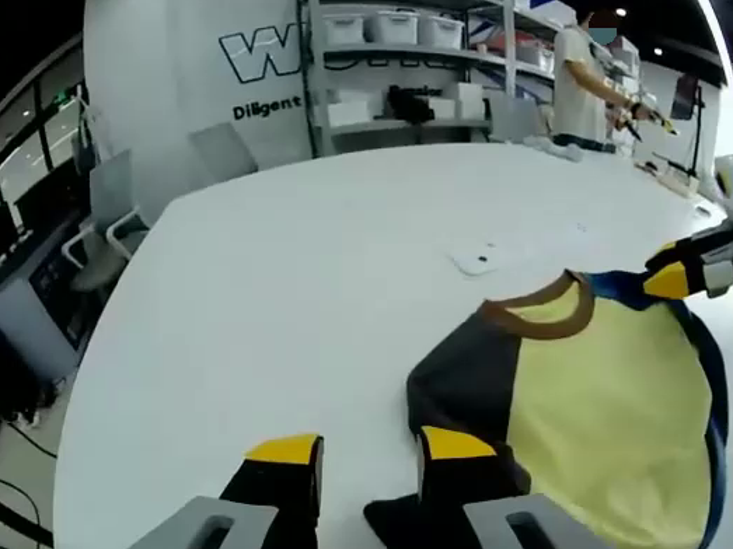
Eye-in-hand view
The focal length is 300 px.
I'd like the distance from the camera to the spot at pixel (509, 114). -> Depth: 184.0 centimetres.
Which is closest to the camera between the table at (296, 286) and the spot at pixel (266, 123)? -> I'd say the table at (296, 286).
how far away is the spot at pixel (236, 275) from the camera in this shot -> It's 32.4 centimetres away.
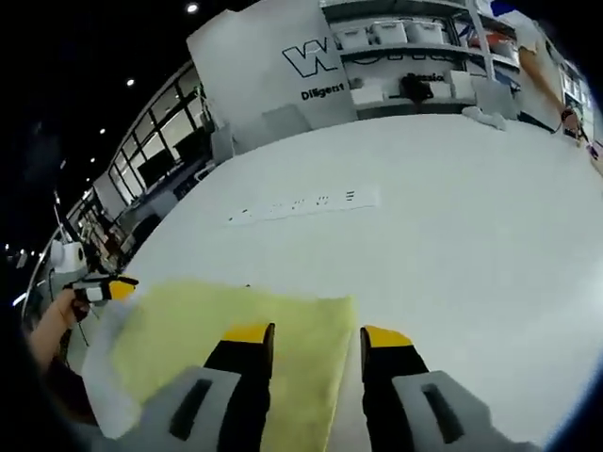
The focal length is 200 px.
I'd like the distance from the camera to the paler sheet at (226, 306). -> Depth: 20.3 centimetres.
Which is closest to the camera between the white power strip at (301, 202) and the spot at pixel (474, 248)? -> I'd say the spot at pixel (474, 248).
how far away is the spot at pixel (372, 133) from the camera in this shot -> It's 51.7 centimetres away.
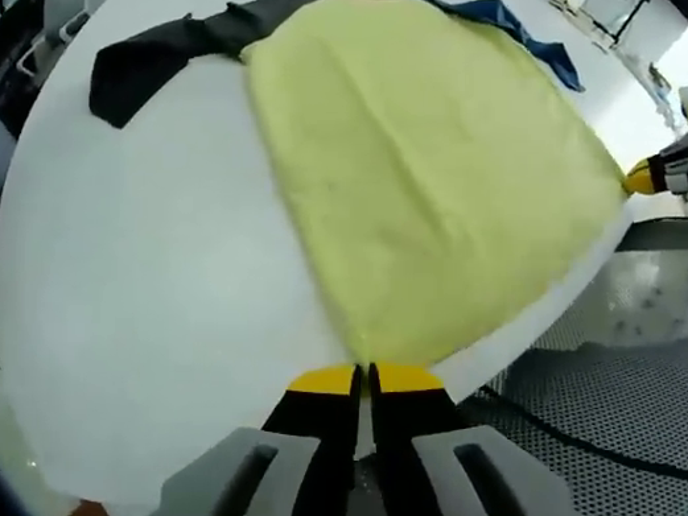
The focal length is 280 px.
I'd like the distance from the camera to the white table at (135, 318). -> Depth: 11.8 centimetres.
Which is closest to the camera between the yellow shirt at (425, 173) and the spot at pixel (556, 164)? -> I'd say the yellow shirt at (425, 173).
how far away is the spot at pixel (190, 334) from the camera in this shot -> It's 12.1 centimetres away.
